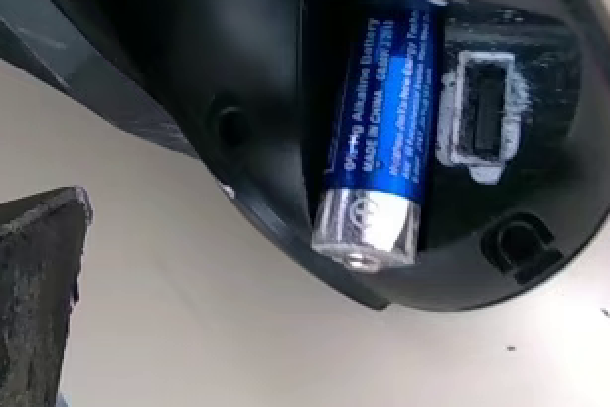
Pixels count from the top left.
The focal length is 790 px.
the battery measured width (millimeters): 14
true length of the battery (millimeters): 40
